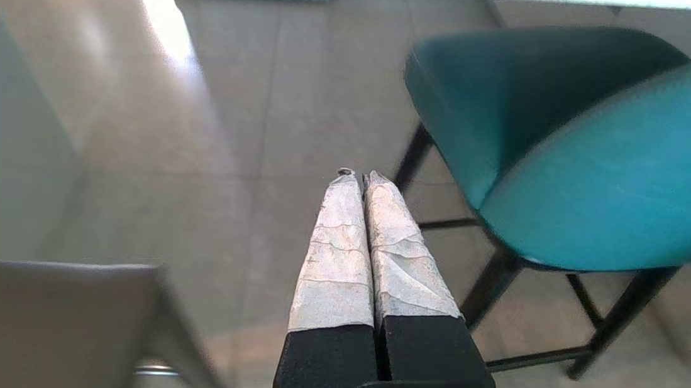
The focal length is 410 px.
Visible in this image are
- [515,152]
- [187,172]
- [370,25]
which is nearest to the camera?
[515,152]

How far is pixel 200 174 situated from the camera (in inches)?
47.53

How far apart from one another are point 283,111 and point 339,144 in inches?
9.70

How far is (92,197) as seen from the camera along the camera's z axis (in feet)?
3.634

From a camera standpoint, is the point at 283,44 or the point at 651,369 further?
the point at 283,44

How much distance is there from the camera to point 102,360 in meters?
0.311

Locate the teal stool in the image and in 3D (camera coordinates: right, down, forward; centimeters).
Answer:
(581,166), at (18.6, -2.1, 33.1)

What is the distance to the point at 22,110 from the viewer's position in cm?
89.9

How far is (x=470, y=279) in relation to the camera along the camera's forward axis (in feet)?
3.519

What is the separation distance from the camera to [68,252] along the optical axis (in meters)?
0.986

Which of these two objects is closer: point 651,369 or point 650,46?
point 650,46

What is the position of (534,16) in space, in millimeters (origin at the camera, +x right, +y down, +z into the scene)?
(729, -690, 1631)

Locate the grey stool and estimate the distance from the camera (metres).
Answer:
(35,328), 0.319 metres

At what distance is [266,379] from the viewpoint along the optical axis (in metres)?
0.854

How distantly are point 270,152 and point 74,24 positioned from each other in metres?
1.127

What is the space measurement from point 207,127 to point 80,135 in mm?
399

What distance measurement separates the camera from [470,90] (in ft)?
1.712

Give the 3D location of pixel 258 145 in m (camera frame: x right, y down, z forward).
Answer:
(-0.285, -0.155, 1.314)

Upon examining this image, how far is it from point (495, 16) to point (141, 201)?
1743 millimetres
